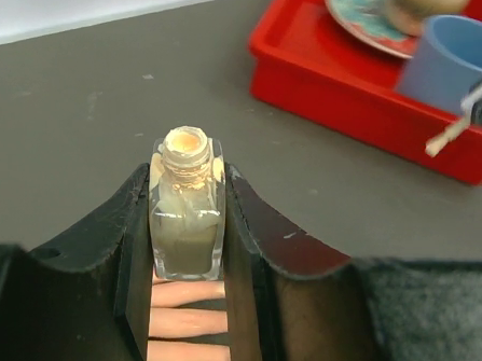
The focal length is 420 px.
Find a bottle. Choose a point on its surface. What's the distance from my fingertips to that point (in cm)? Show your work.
Where the fingertips would meet: pixel (188, 174), depth: about 14.9 cm
Bottle: pixel (186, 172), depth: about 10.9 cm
Forward = object depth - fingertip depth = 10.9 - 14.9 = -4.0 cm
Right of the fingertips: about -0.1 cm
Down from the fingertips: about -0.5 cm
Straight-line distance = sqrt(forward^2 + right^2 + down^2) = sqrt((-4.0)^2 + (-0.1)^2 + (-0.5)^2) = 4.0 cm
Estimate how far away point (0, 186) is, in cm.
36.6
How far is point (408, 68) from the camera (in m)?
0.41
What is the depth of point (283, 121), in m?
0.47
